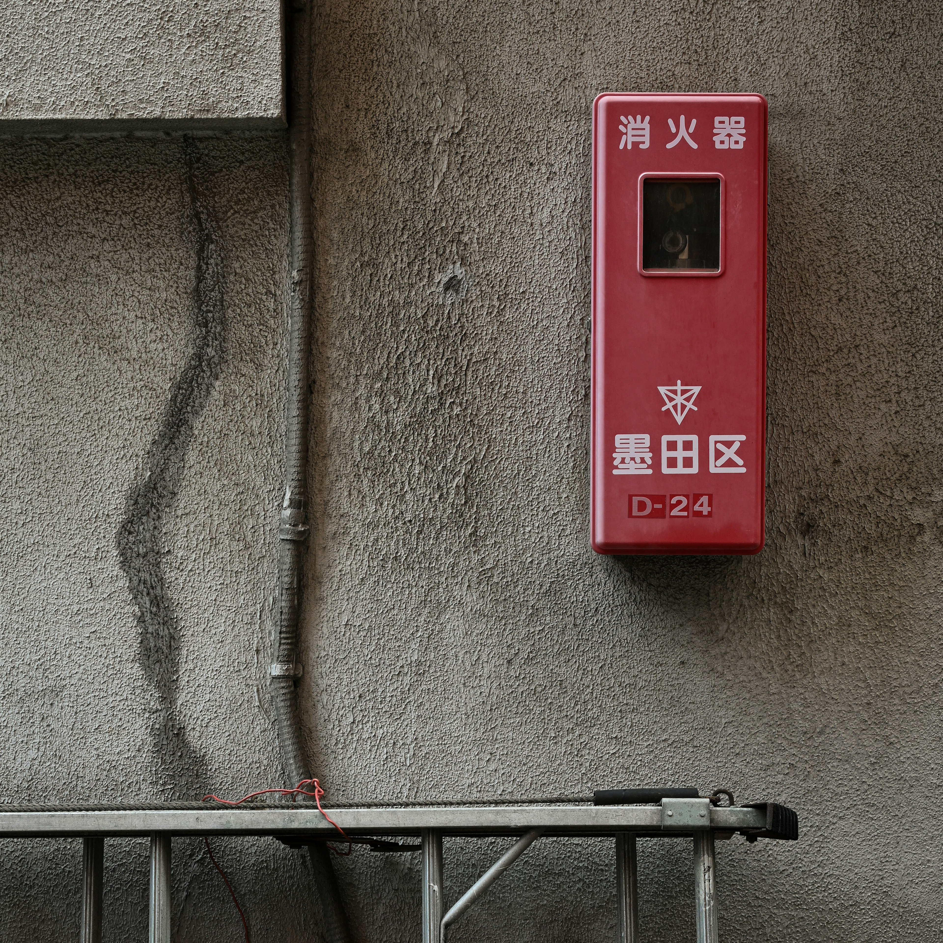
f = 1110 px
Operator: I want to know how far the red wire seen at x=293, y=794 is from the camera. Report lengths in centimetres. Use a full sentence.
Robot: Along the camera's viewing axis, the red wire seen at x=293, y=794 is 146.8 cm out.
